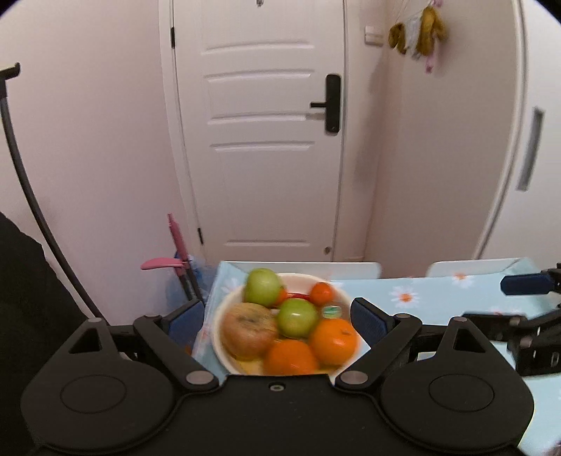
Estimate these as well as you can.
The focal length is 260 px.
1. The point at 369,368 closer than 30 millimeters to the lens? (yes/no)
No.
2. How far away from the viewer does the point at 257,151 sit (mm)?
1183 millimeters.
3. How much depth separates the point at 353,382 from the point at 150,251 (mm)?
965 millimeters.
4. depth of the point at 315,131
Report lengths in mm.
1111 millimeters.
5. Compare the depth of the point at 458,355 and the point at 66,166; which is closer to the camera?
The point at 458,355.
